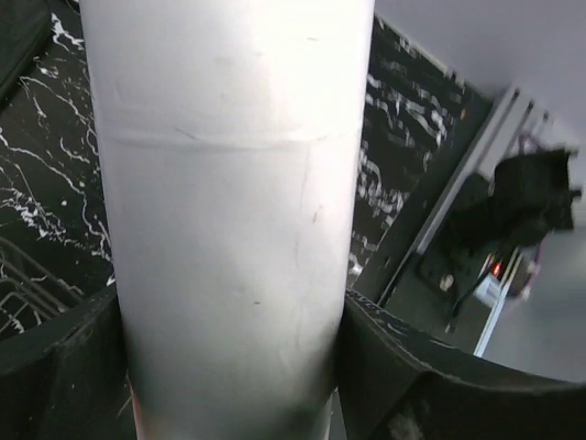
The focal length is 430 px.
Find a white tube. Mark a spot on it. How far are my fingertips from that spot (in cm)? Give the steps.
Where the fingertips would meet: at (230, 288), depth: about 14.9 cm
White tube: at (228, 68), depth: about 7.7 cm
Ahead = object depth - fingertip depth = 7.7 - 14.9 = -7.2 cm
Right of the fingertips: about 0.1 cm
Down from the fingertips: about -4.9 cm
Total distance = sqrt(ahead^2 + right^2 + down^2) = sqrt((-7.2)^2 + 0.1^2 + (-4.9)^2) = 8.7 cm
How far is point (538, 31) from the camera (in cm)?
62.0
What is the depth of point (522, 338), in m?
0.52
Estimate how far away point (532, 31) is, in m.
0.62
